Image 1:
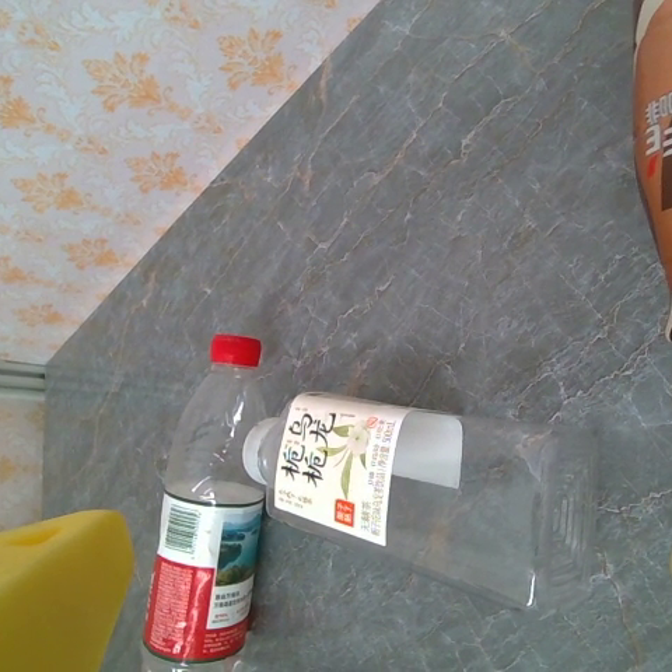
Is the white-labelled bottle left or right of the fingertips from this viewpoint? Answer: Right
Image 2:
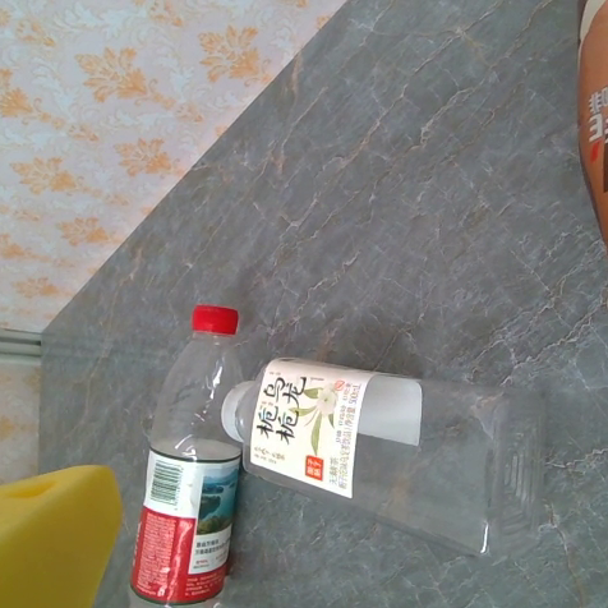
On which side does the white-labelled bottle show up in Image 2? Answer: Right
